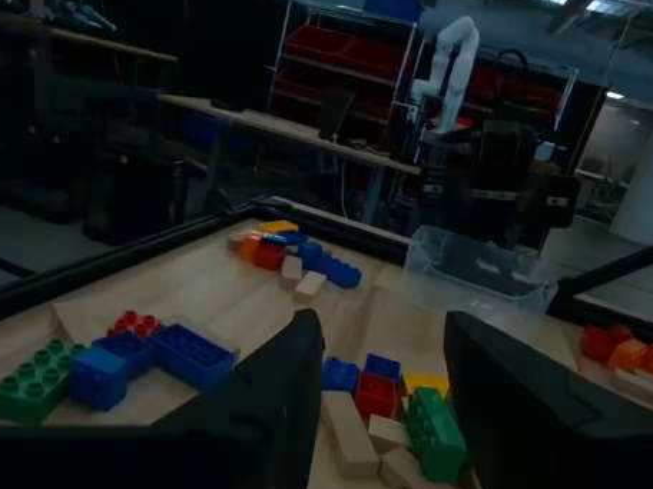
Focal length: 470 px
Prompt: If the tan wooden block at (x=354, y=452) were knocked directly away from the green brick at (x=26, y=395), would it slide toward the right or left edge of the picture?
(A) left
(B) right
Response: B

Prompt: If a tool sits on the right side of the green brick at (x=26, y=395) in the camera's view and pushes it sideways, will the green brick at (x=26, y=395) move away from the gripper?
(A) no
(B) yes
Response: B

